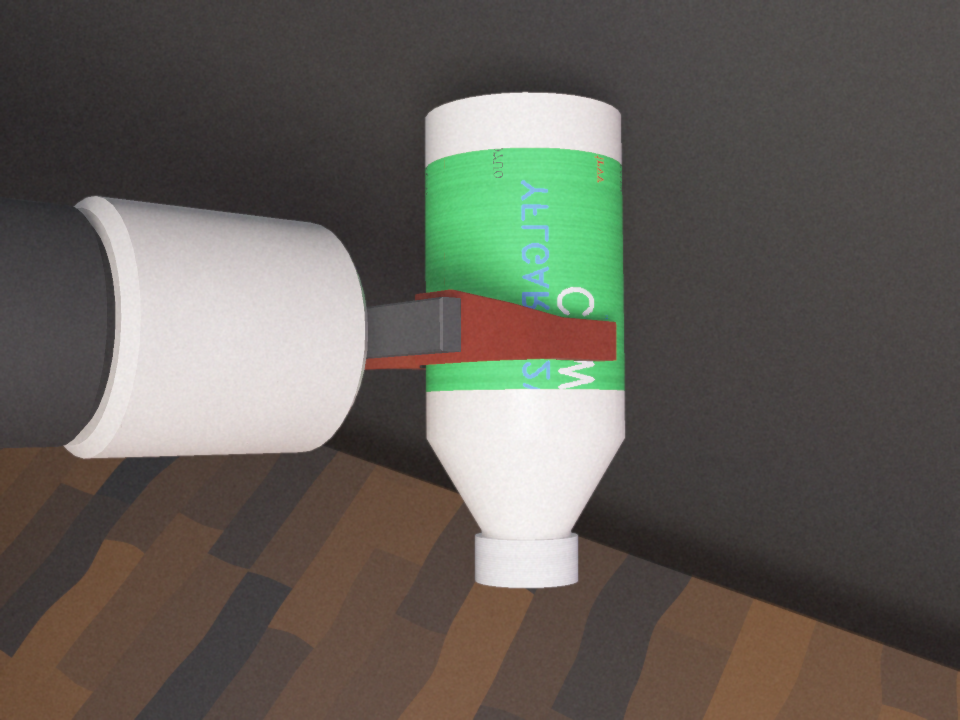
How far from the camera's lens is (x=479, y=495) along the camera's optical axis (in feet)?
1.04

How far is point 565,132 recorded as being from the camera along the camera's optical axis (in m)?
0.31

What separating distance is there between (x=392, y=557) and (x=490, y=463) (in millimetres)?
235

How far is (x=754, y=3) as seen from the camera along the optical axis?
0.32m

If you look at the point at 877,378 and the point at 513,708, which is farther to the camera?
the point at 513,708

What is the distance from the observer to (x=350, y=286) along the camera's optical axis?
0.862 feet

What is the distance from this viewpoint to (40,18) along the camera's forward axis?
517mm

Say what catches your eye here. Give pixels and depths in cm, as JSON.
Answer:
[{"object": "bottle", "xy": [548, 253], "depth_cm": 30.7}]

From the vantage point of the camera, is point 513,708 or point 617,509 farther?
point 617,509

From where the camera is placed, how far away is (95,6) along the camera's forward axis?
0.49 meters

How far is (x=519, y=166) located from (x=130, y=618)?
34.8cm

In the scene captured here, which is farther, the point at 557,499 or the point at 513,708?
the point at 513,708

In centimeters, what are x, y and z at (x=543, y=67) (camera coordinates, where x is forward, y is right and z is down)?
(37.8, 2.1, -9.7)

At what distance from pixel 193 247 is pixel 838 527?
0.35 meters

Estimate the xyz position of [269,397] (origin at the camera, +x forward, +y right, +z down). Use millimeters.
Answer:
(251, -46, 8)

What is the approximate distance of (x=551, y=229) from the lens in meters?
0.31

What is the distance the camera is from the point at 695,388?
1.555ft

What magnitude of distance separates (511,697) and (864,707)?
139 mm
